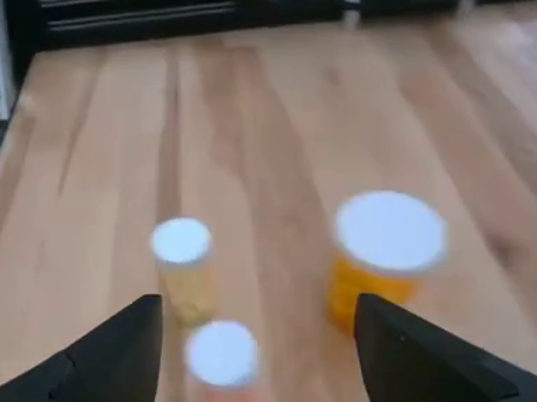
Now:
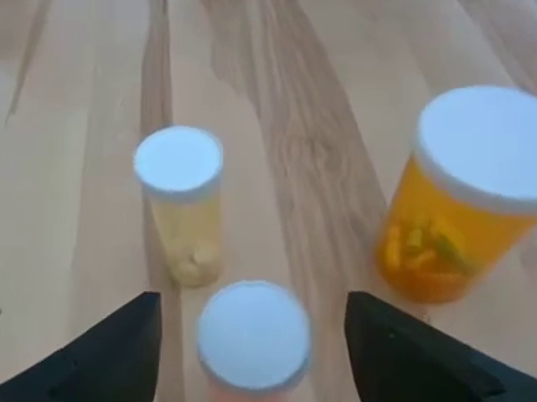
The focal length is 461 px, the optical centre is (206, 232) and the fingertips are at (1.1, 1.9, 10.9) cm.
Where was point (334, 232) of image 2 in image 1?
[299, 286]
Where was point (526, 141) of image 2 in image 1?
[403, 232]
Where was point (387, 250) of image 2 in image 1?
[333, 300]
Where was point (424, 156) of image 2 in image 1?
[338, 242]
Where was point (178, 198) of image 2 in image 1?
[180, 267]
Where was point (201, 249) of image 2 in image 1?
[198, 301]
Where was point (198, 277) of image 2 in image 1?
[195, 320]
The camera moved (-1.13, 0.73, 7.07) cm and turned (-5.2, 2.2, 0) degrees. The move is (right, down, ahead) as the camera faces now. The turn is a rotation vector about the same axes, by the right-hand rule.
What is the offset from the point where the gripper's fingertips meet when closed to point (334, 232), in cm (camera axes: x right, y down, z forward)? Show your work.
In image 1: (299, 286)
Lens distortion: small
Without the rotation = (299, 286) rotated by (5.2, -2.2, 0) degrees = (280, 244)
Parallax in x = 280 - 334 = -54 px
Pixels from centre = 280 - 206 = 74 px
Depth = (focal length × move right - pixels from centre × move ahead) / parallax = (461 × (-1.13) - 74 × 7.07) / (-54) = (-520.93 - 523.18) / (-54) = -1044.11 / (-54) = 19.3 cm
Right of the camera = (x - centre x) × depth / focal length = (334 - 206) × 19.3 / 461 = 5.4 cm
Down from the camera = (y - centre y) × depth / focal length = (232 - 232) × 19.3 / 461 = 0.0 cm
Offset = (right, down, depth) - fingertips = (5.4, 0.0, 19.3) - (1.1, 1.9, 10.9) = (4.3, -1.9, 8.4) cm
Between the fingers? no
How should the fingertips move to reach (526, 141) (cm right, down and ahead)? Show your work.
In image 1: (403, 232)
Lens distortion: small
Without the rotation = (403, 232) rotated by (5.2, -2.2, 0) degrees = (383, 190)
Parallax in x = 383 - 526 = -143 px
Pixels from centre = 383 - 206 = 177 px
Depth = (focal length × move right - pixels from centre × move ahead) / parallax = (461 × (-1.13) - 177 × 7.07) / (-143) = (-520.93 - 1251.39) / (-143) = -1772.32 / (-143) = 12.4 cm
Right of the camera = (x - centre x) × depth / focal length = (526 - 206) × 12.4 / 461 = 8.6 cm
Down from the camera = (y - centre y) × depth / focal length = (141 - 232) × 12.4 / 461 = -2.4 cm
Offset = (right, down, depth) - fingertips = (8.6, -2.4, 12.4) - (1.1, 1.9, 10.9) = (7.5, -4.3, 1.5) cm
Between the fingers? no
